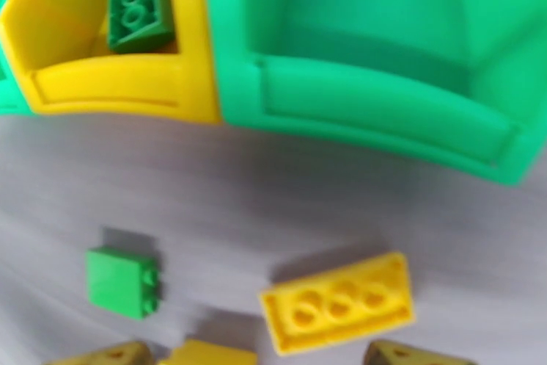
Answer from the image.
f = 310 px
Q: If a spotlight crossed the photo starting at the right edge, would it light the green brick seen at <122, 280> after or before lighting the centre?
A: After.
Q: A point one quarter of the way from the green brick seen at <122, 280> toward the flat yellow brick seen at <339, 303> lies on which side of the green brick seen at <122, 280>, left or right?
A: Right.
